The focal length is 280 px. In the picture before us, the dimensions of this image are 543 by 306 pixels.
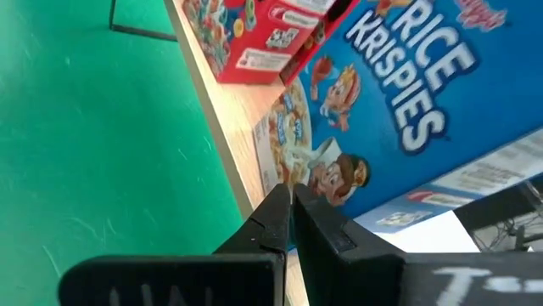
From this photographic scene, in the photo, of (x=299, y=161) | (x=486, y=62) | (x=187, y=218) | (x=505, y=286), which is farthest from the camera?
(x=187, y=218)

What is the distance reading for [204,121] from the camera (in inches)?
13.51

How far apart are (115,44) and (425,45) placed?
14.00 inches

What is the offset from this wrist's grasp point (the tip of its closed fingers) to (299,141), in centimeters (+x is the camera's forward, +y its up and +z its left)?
(1.3, 2.3, -0.3)

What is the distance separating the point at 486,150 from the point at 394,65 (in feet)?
0.125

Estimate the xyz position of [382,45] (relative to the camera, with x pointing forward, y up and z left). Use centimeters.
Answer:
(9.6, 3.7, -3.9)

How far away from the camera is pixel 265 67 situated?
0.576 feet

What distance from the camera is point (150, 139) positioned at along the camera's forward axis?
11.41 inches

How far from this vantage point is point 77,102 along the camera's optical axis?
0.882 ft

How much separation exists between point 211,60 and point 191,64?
14 mm

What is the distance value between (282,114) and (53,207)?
20.0cm

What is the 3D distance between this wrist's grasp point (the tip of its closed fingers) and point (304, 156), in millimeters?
19

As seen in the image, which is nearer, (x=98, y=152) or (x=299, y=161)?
(x=299, y=161)

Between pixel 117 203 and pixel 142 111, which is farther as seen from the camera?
pixel 142 111

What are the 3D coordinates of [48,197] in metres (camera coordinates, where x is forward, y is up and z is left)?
(0.215, -0.036, 0.173)

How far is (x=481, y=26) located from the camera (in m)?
0.075

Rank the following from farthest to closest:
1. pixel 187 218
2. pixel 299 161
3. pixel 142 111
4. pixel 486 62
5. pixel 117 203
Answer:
pixel 142 111 > pixel 187 218 > pixel 117 203 > pixel 299 161 > pixel 486 62

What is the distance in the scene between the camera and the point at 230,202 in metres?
0.300

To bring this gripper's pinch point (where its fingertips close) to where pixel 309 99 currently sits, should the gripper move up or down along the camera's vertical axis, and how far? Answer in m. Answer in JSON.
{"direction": "up", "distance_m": 0.041}

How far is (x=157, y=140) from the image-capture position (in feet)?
0.963

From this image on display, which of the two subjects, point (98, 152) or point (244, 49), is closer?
point (244, 49)

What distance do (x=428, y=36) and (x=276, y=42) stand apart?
3.63 inches

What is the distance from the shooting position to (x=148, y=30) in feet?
1.240

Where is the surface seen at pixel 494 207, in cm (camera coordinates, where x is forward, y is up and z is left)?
(194.1, -40.1, -158.6)

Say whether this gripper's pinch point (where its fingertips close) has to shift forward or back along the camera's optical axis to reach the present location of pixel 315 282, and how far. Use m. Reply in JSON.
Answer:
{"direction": "back", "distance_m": 0.034}

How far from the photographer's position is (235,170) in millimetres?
144

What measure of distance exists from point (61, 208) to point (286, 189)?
20.8 centimetres
